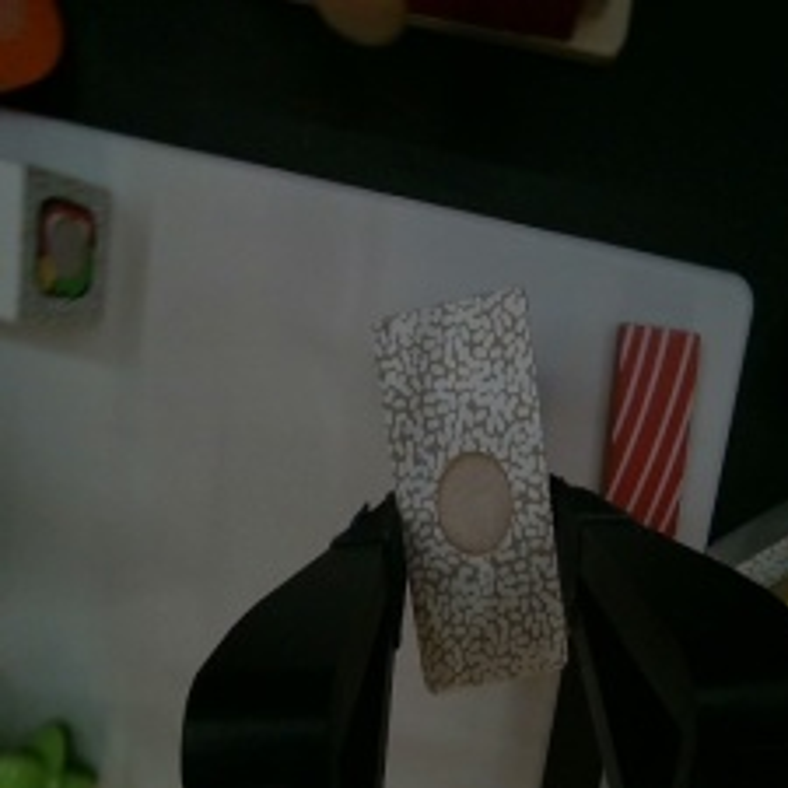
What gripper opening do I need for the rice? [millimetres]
Approx. 35 millimeters
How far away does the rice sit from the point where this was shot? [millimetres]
Approx. 126 millimeters
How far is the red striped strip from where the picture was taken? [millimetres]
Approx. 189 millimeters
